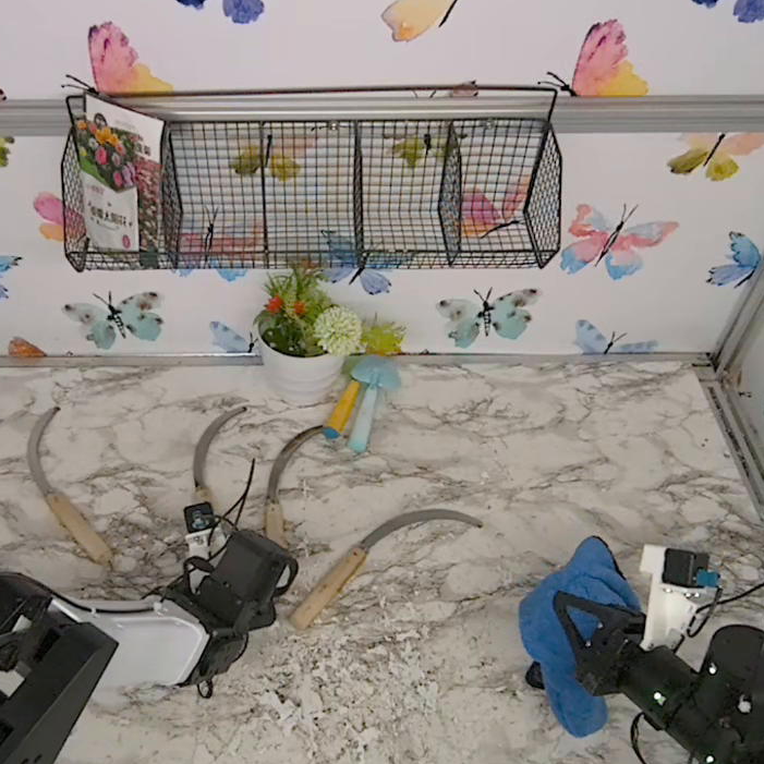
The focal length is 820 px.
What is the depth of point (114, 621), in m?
0.59
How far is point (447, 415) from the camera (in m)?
1.17
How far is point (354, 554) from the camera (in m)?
1.01
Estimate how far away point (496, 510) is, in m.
1.07
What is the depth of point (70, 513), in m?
1.05
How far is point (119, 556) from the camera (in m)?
1.02
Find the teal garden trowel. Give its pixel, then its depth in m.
(376, 371), 1.191 m
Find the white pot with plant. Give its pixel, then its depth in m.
(307, 340), 1.071 m
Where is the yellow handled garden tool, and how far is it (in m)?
(343, 407), 1.152 m
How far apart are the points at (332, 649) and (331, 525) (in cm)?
17.0
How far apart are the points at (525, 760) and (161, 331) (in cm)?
76.8
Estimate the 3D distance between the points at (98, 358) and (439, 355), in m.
0.53
